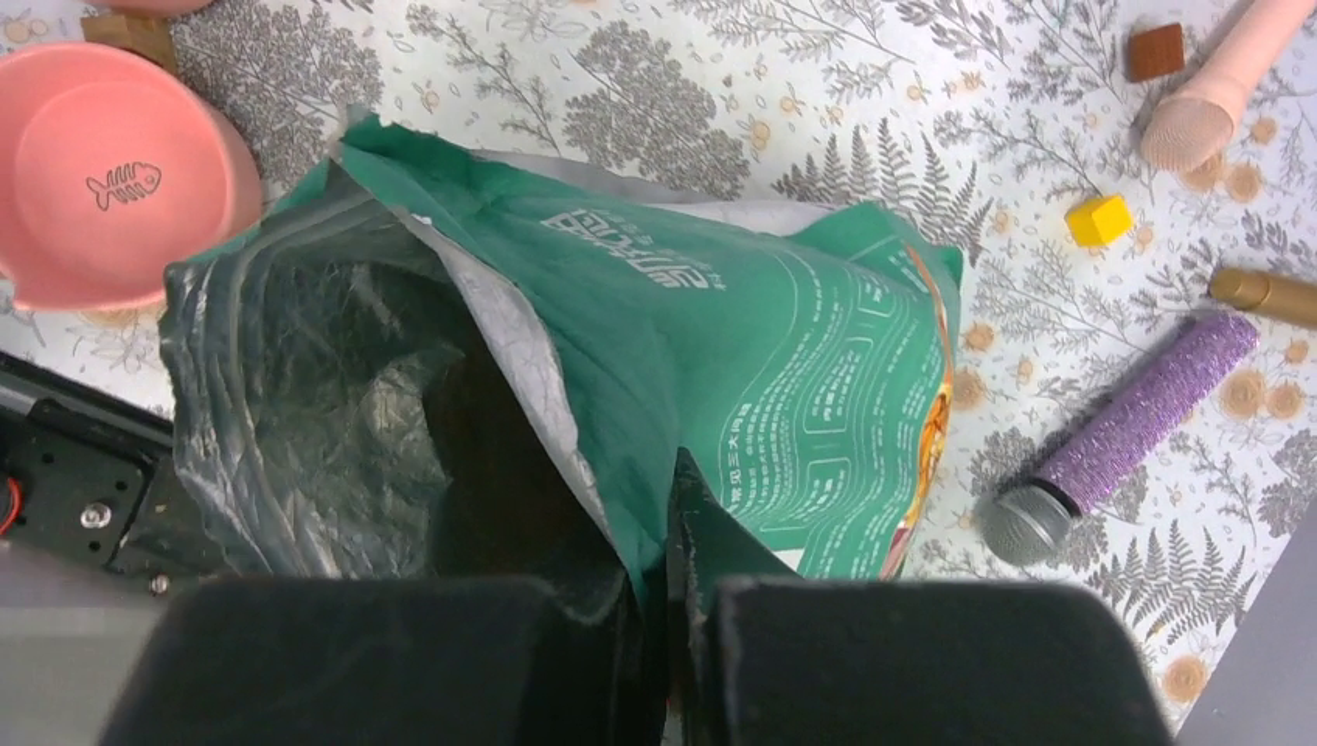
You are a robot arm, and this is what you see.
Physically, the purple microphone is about 25.0cm in length.
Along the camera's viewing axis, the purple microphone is 47.0cm out.
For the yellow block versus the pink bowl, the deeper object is the yellow block.
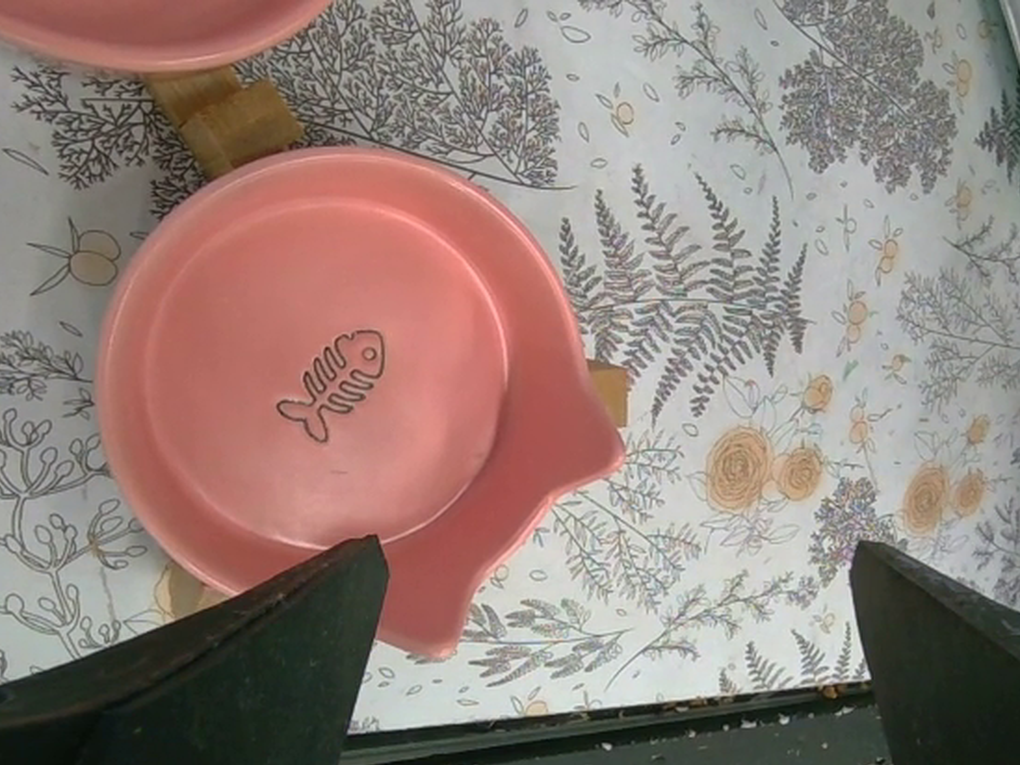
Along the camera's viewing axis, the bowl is 23.2cm out.
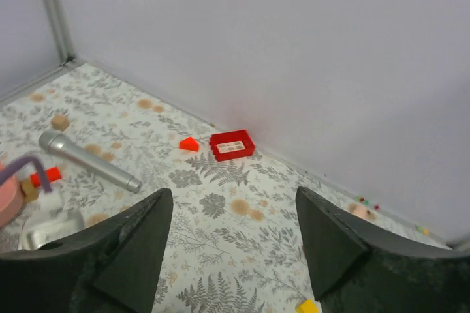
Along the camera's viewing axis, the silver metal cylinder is 58.3cm out.
